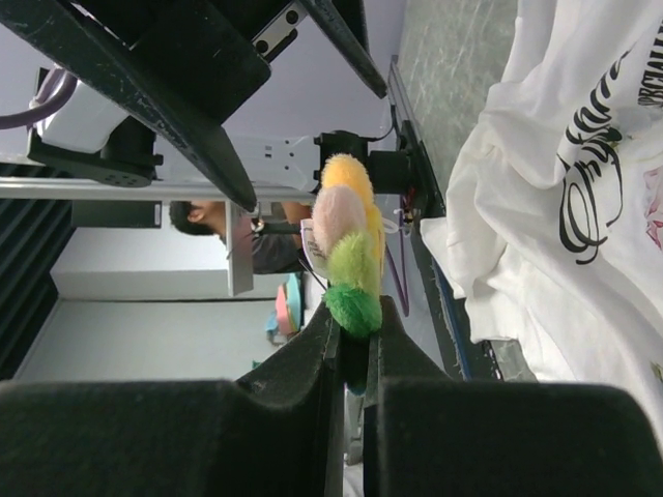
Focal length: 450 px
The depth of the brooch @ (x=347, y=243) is 4.1 inches.
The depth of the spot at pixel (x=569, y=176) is 10.5 inches.
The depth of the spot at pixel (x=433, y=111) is 22.3 inches.
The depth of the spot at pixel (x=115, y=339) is 137.6 inches.
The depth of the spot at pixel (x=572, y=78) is 9.7 inches.
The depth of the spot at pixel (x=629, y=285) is 8.4 inches.
